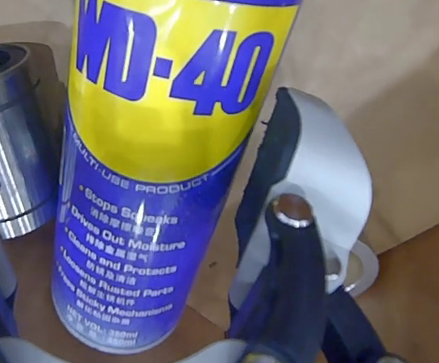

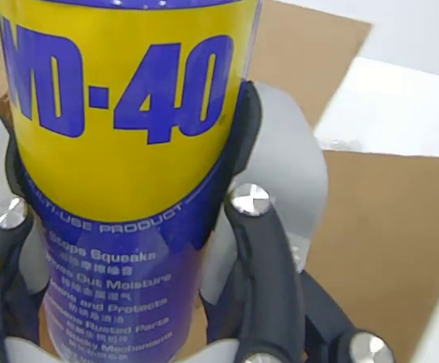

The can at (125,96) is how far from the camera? 72 millimetres, roughly.
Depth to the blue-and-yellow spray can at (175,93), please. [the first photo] Its depth is about 96 millimetres.
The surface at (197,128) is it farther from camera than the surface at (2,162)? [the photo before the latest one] No.
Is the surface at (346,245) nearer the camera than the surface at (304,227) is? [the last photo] No.
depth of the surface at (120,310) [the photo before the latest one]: Roughly 149 millimetres from the viewpoint.
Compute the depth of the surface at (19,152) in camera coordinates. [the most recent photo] Its depth is about 94 millimetres.
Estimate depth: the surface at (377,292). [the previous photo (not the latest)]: Maybe 215 millimetres.
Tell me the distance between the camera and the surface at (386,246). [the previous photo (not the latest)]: Around 220 millimetres.
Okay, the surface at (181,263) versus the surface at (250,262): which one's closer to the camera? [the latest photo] The surface at (250,262) is nearer the lens.
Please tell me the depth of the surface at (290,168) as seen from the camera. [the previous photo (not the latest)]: Estimated at 92 millimetres.
